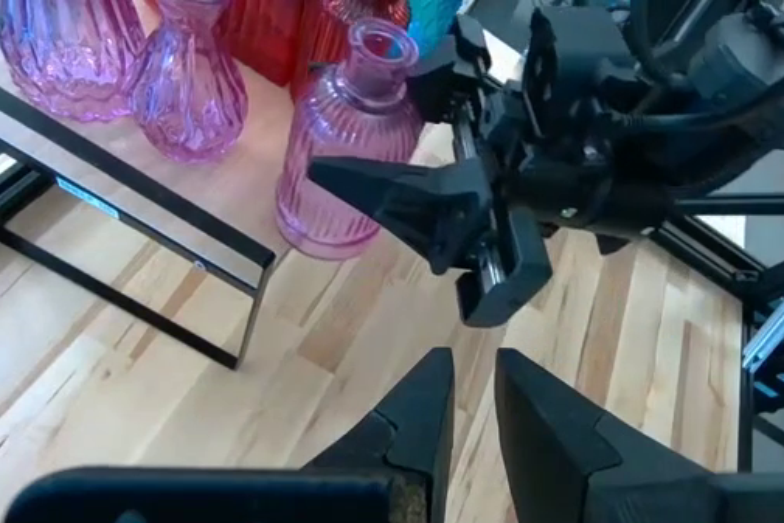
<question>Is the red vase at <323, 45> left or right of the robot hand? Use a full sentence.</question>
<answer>For alignment with the red vase at <323, 45>, the direction of travel is left.</answer>
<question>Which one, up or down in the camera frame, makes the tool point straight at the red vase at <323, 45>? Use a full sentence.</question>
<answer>Judging by the wrist camera, the tool tip reaches alignment with the red vase at <323, 45> by moving up.</answer>
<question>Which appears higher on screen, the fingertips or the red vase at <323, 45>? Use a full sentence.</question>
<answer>The red vase at <323, 45> is higher in the image.</answer>
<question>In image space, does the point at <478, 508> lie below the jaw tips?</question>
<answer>Yes.</answer>
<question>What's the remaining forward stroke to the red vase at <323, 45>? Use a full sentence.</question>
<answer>The forward distance from the fingertips along the gripper's axis to the red vase at <323, 45> is 24.4 centimeters.</answer>
